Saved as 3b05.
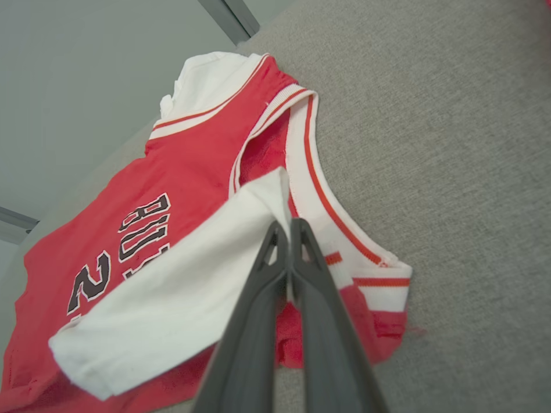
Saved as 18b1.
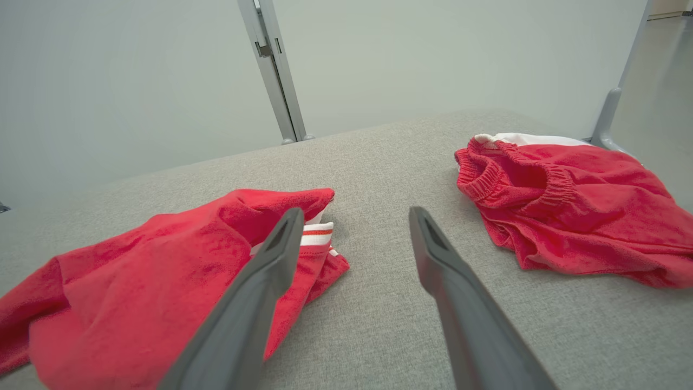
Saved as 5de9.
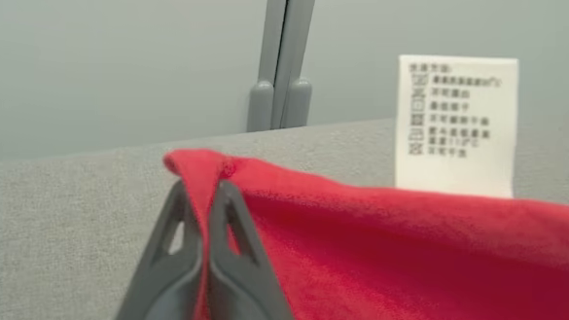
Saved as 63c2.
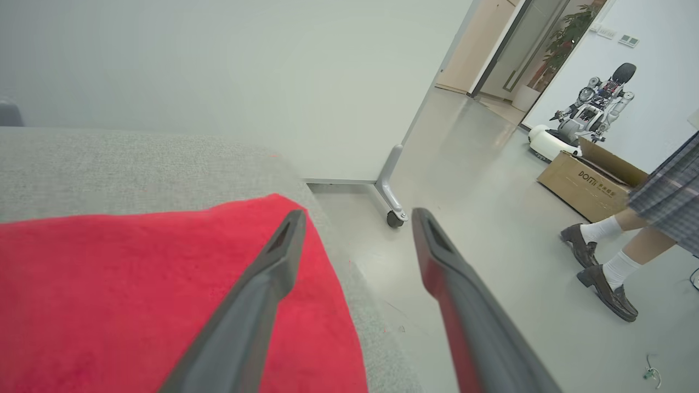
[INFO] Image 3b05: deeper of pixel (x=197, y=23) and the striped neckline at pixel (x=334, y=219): pixel (x=197, y=23)
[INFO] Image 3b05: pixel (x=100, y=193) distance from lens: 366 mm
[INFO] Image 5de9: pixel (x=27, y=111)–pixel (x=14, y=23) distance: 136 mm
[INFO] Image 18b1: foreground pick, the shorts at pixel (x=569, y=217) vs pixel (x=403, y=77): the shorts at pixel (x=569, y=217)
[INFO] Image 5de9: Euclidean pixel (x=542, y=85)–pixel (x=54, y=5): 905 mm
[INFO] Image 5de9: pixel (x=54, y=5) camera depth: 587 mm
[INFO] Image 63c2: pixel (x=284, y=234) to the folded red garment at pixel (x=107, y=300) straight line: 109 mm
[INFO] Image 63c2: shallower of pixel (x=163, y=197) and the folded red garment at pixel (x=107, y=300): the folded red garment at pixel (x=107, y=300)
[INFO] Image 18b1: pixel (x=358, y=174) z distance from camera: 333 mm
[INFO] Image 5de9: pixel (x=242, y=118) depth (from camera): 817 mm
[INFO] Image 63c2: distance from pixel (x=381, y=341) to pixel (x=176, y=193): 243 mm
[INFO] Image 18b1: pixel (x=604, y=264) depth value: 185 mm
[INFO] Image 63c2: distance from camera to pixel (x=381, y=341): 220 mm
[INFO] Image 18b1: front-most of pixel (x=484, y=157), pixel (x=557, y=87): pixel (x=484, y=157)
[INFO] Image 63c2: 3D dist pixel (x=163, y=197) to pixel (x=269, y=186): 117 mm
